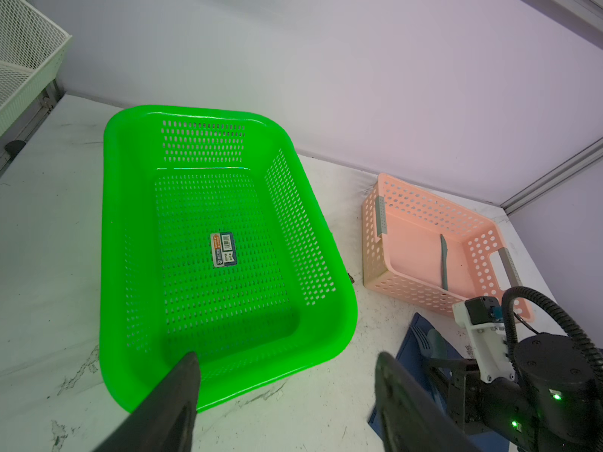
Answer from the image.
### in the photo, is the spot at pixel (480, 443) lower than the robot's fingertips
yes

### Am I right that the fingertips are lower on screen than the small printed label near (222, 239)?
yes

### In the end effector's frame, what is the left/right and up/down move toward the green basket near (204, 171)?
14.8cm left, then 4.1cm down

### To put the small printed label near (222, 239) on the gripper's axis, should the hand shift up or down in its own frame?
down

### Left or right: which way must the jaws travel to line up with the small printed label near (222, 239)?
left

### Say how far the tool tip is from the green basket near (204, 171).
41.6cm

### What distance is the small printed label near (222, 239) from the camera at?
40.3cm

